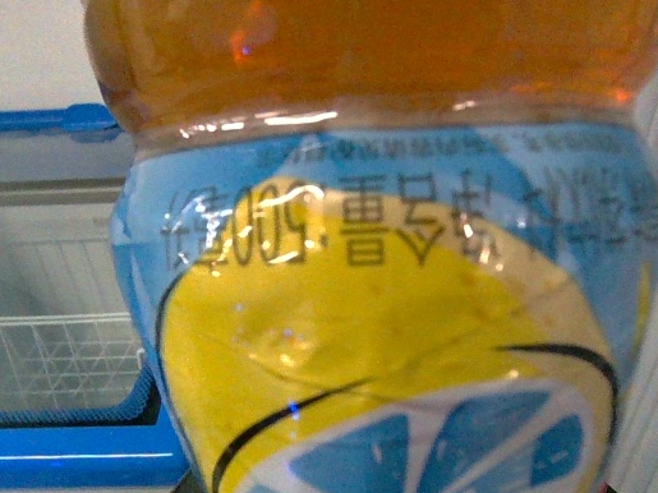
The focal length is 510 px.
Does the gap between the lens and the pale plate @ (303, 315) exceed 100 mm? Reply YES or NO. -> I don't see a pale plate.
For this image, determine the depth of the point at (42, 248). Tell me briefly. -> Around 686 mm.
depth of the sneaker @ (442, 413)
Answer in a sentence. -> I don't see a sneaker.
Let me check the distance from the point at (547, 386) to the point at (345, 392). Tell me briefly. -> Just about 30 mm.
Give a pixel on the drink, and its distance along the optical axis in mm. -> (394, 341), 78 mm
